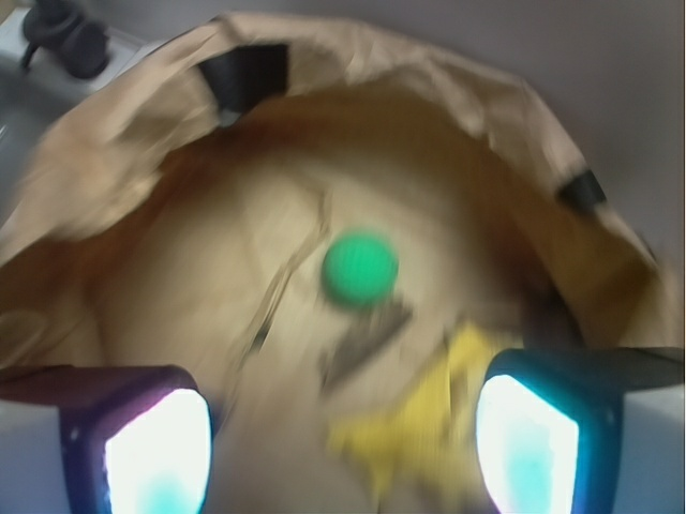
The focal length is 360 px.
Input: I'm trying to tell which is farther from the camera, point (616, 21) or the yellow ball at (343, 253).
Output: Yellow ball not visible
Input: Can you tell how far the blurred yellow cloth at (429, 428) is from the camera, in inches? A rough figure will do.
Output: 7
Input: Along the viewing direction, how far away is the small round teal-green ball at (360, 270), in inches? A rough figure will do.
Output: 7
